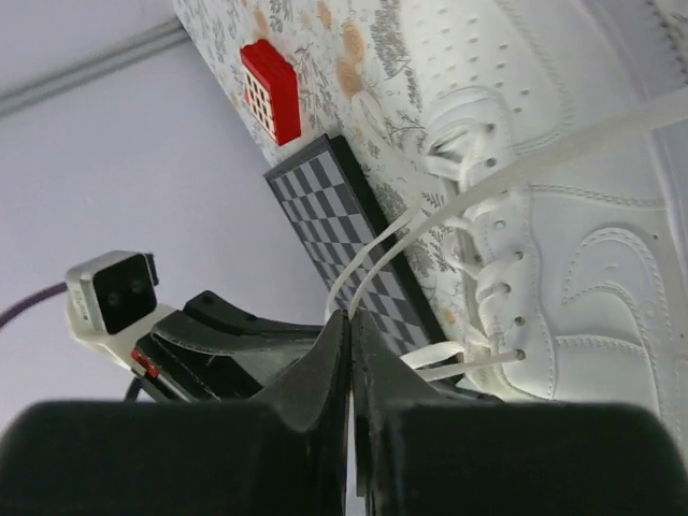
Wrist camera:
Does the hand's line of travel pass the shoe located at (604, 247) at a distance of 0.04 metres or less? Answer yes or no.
no
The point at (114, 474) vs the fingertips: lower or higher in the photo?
lower
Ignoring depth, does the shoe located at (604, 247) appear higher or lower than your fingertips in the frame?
higher
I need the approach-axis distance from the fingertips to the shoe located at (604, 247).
3.9 centimetres
